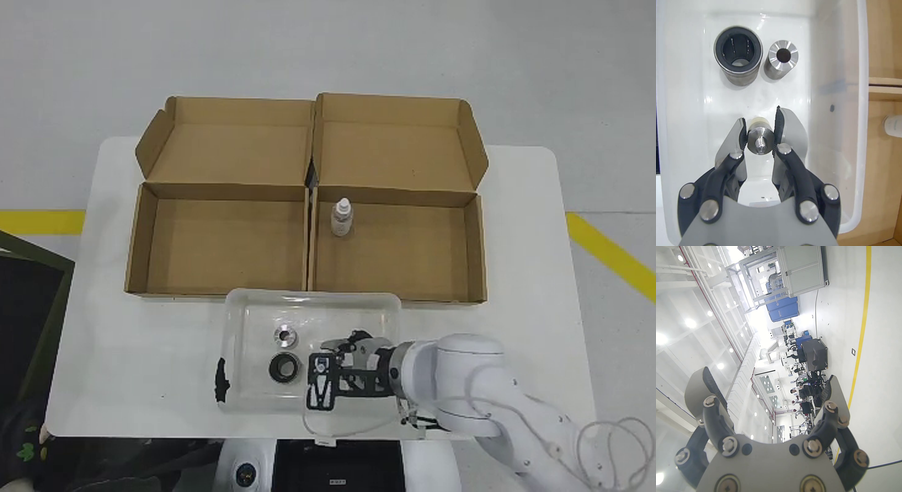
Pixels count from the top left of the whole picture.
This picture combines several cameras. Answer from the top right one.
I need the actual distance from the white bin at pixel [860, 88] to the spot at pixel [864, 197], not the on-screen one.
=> ~24 cm
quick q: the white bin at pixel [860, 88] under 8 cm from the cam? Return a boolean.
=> false
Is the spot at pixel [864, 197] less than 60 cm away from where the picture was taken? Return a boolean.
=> true
